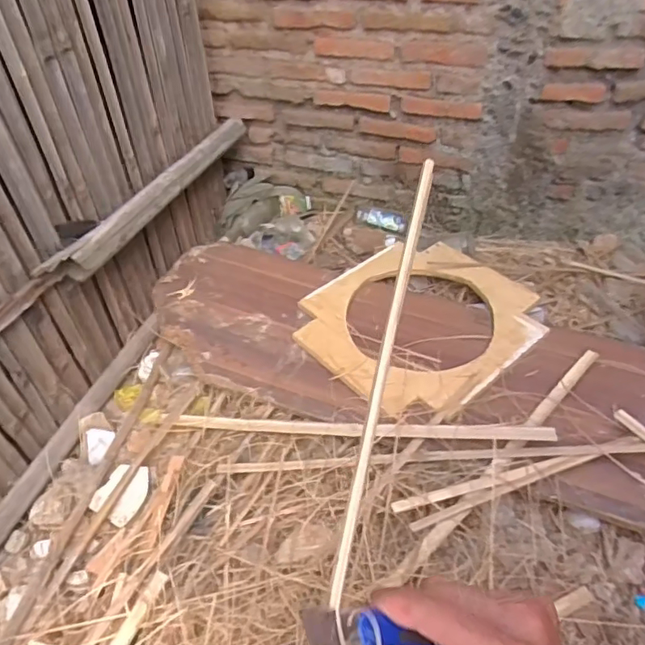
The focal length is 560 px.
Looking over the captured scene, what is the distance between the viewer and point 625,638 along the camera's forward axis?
0.826m

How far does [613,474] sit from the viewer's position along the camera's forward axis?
37.49 inches

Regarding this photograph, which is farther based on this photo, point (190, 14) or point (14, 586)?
point (190, 14)

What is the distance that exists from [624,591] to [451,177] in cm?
107.3

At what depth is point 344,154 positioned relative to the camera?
1.494 meters

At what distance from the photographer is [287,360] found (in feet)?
3.901

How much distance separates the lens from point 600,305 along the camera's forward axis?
1273mm

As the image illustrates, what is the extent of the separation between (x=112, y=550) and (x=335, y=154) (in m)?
1.100

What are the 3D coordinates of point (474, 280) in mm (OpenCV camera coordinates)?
(360, -100, 1319)

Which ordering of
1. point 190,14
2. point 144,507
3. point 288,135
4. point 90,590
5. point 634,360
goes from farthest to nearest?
point 288,135 > point 190,14 > point 634,360 > point 144,507 > point 90,590

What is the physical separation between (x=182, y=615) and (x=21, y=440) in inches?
17.77

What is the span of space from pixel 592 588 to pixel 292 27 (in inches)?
54.20

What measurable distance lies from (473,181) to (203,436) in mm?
964

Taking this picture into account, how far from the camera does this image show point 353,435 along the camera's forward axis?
1.081 meters

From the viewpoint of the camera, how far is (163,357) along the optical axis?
124.4 centimetres

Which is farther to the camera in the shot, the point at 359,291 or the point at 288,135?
the point at 288,135

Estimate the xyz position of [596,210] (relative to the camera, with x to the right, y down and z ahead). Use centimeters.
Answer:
(70.6, -28.8, 143.3)

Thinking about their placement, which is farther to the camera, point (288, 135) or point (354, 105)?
point (288, 135)

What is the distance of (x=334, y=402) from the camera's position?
1.080m

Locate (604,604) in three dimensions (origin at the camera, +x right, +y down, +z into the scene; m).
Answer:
(0.443, 0.445, 0.877)

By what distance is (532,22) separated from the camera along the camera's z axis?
120.7 centimetres

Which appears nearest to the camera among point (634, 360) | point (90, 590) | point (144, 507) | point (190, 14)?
point (90, 590)

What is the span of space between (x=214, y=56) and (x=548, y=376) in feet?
3.835
